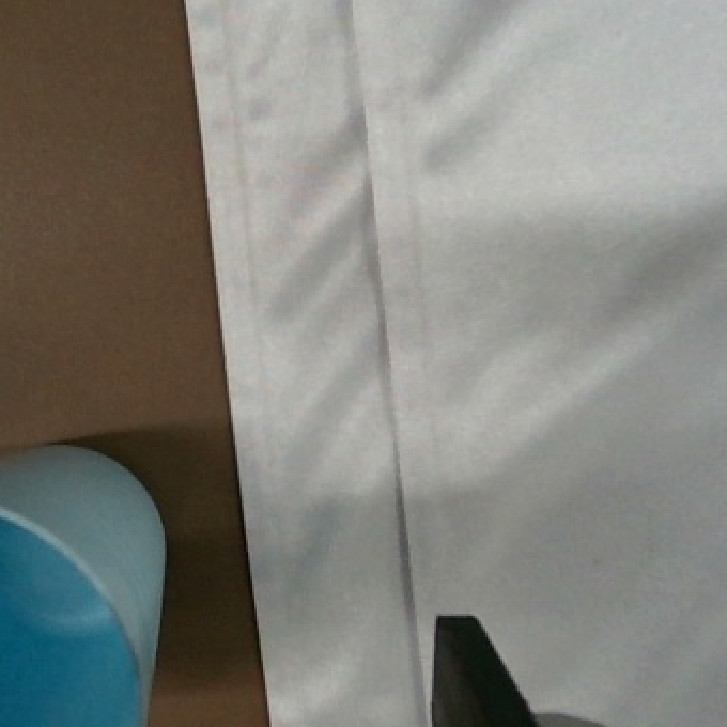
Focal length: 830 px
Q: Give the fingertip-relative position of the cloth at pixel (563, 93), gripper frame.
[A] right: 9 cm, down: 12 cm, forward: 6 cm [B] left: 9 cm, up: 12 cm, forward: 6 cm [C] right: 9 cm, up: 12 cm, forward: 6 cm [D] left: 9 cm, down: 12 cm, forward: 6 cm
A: C
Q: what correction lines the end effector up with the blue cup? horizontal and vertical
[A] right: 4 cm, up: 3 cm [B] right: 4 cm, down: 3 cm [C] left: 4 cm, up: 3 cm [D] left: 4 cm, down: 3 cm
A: D
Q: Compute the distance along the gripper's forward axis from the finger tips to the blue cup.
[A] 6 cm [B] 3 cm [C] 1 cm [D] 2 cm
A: B
